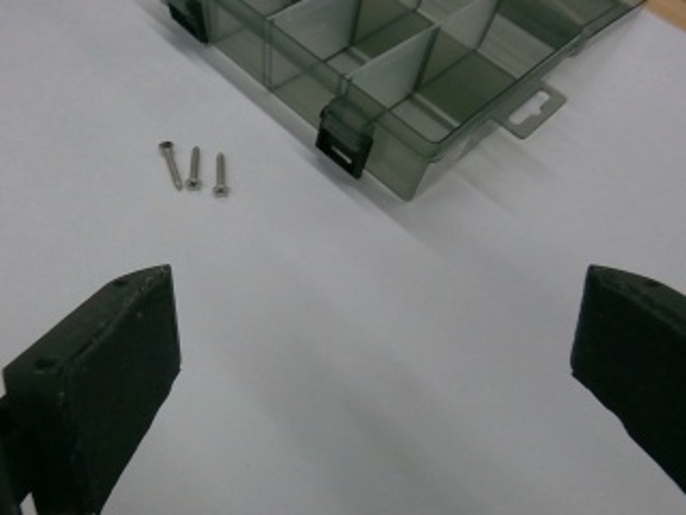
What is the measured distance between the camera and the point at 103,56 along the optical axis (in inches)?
9.29

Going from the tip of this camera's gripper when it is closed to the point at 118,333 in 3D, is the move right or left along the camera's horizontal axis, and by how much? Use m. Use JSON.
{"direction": "left", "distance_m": 0.041}

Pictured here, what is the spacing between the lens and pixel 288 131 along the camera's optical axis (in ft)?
0.75

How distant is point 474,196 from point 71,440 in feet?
0.66

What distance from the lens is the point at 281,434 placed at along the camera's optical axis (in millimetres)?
158

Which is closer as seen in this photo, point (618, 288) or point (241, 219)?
point (618, 288)

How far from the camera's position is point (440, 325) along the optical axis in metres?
0.19

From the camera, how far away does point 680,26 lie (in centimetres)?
36.4

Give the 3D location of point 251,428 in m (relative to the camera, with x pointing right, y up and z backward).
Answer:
(-0.031, -0.058, -0.157)

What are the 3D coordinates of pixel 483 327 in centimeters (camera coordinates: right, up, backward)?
(5.7, -2.8, -19.0)

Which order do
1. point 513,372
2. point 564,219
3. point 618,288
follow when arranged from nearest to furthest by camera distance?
point 618,288
point 513,372
point 564,219

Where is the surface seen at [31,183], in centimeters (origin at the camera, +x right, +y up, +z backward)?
(-13.1, 3.1, -19.2)

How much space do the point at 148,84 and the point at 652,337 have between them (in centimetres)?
23.6

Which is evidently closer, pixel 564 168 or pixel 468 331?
pixel 468 331

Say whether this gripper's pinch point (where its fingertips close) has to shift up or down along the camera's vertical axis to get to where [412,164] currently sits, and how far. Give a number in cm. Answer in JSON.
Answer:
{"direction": "up", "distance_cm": 4.5}

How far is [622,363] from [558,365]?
113mm

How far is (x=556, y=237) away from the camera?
220 mm

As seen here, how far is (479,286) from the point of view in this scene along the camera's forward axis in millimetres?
199

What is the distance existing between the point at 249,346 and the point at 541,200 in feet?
0.51

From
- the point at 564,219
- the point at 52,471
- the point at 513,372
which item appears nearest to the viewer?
the point at 52,471

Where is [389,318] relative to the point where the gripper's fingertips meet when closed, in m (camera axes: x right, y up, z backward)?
(0.012, -0.018, -0.073)

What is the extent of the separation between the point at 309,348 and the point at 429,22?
0.544ft

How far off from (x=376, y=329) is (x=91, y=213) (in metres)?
0.13

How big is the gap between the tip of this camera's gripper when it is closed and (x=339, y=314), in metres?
0.07

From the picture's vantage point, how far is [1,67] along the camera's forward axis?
0.22 m

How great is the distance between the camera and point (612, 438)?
0.571 feet
